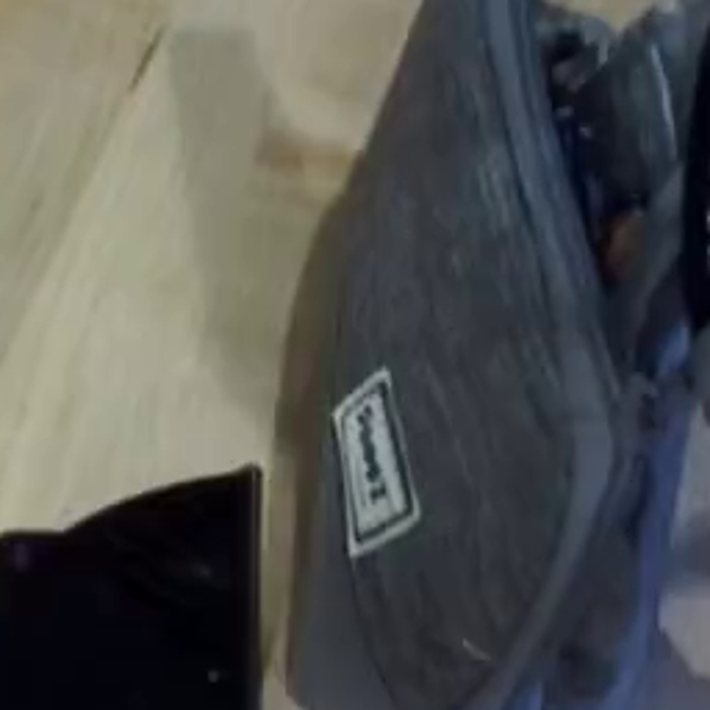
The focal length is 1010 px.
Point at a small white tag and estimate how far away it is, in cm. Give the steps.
Position in the image: (381, 511)
Edge pixels: (367, 380), (385, 542)
Span in pixels = √((385 - 367)² + (542 - 380)²) = 163 px
True span ≈ 3.7 cm
Depth = focal length × true span / span in pixels = 1010 × 3.7 / 163 = 22.9 cm
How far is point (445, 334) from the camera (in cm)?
20.2
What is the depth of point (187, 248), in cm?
30.1
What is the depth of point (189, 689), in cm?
13.6
